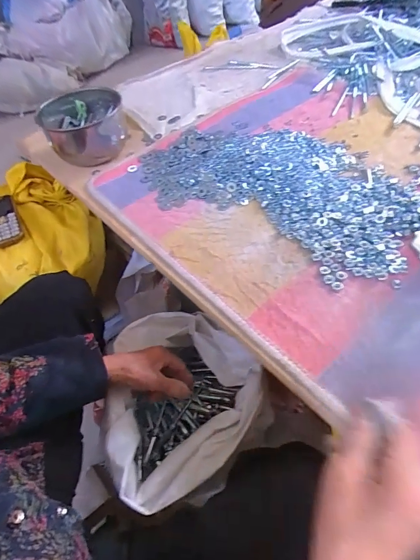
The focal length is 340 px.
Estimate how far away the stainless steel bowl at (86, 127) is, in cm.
66.0
